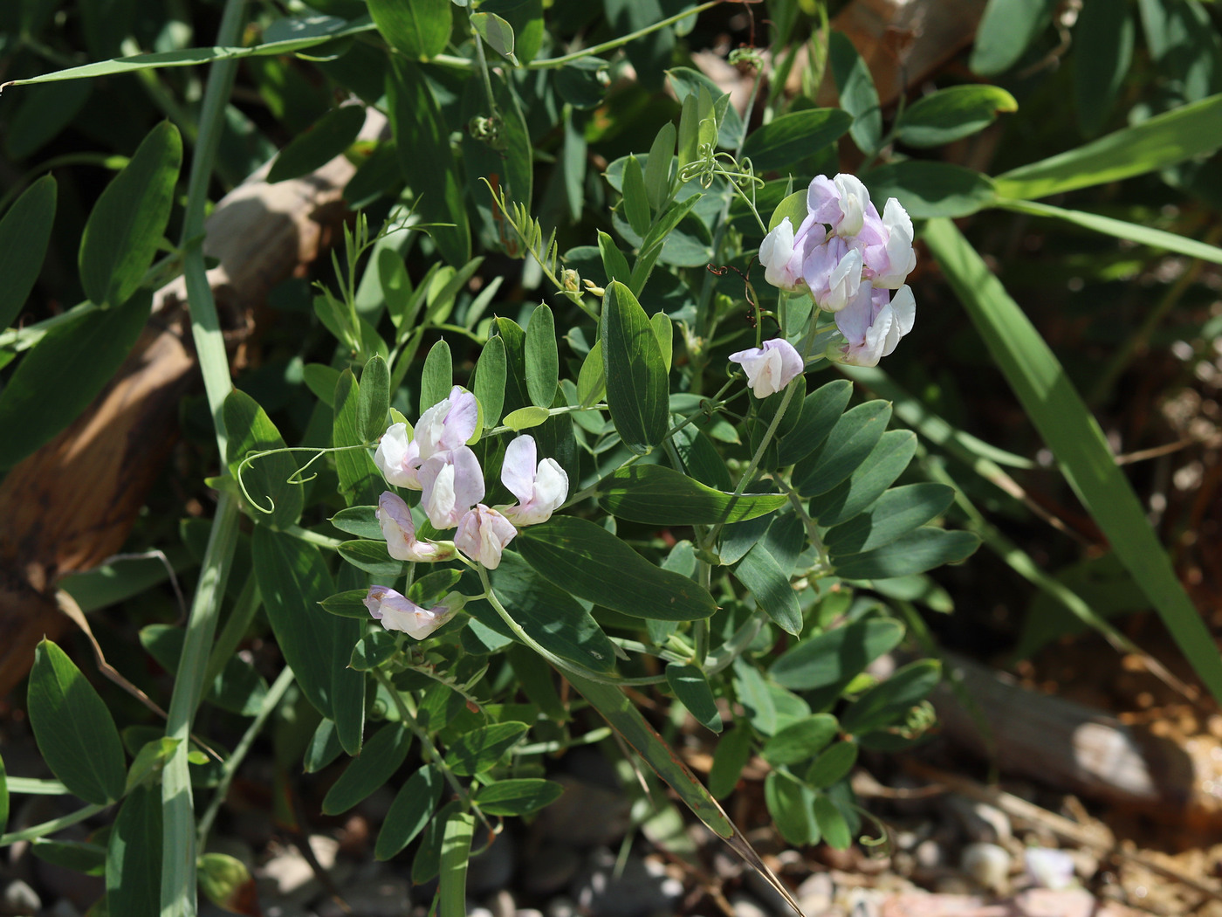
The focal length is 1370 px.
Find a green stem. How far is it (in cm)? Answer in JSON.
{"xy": [547, 651], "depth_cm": 27.4}
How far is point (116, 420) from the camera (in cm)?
38.7
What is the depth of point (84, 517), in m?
0.382
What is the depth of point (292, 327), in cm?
42.8
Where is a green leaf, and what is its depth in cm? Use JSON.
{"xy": [311, 629], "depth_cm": 30.8}
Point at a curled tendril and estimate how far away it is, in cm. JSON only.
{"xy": [291, 477], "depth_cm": 30.5}
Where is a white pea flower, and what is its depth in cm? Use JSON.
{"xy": [409, 611], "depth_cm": 25.2}
